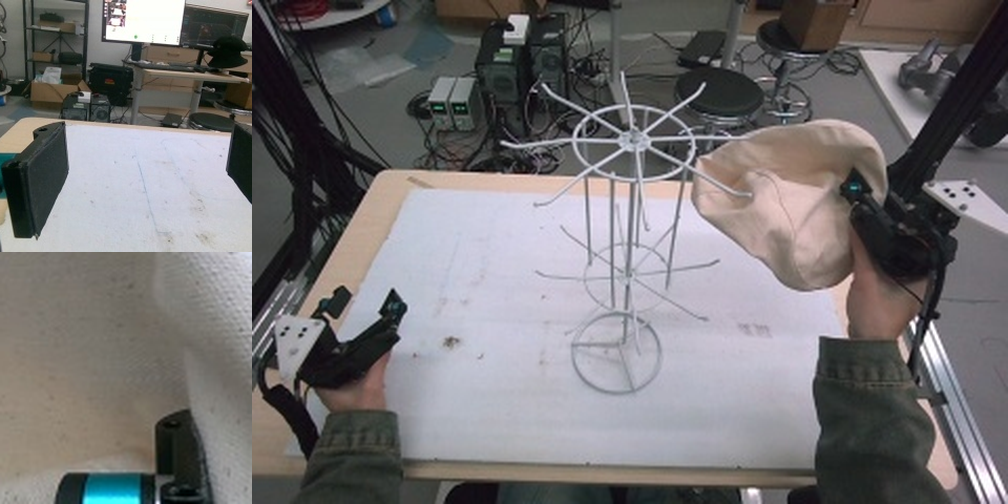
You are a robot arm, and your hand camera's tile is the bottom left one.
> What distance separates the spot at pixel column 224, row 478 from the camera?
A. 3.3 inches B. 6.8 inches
A
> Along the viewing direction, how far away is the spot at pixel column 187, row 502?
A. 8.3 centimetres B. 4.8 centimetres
A
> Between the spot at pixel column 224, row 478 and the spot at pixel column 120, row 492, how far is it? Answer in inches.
0.7 inches
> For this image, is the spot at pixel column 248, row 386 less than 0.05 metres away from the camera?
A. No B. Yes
A
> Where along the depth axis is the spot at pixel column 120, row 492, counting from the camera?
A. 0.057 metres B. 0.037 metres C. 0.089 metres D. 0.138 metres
C
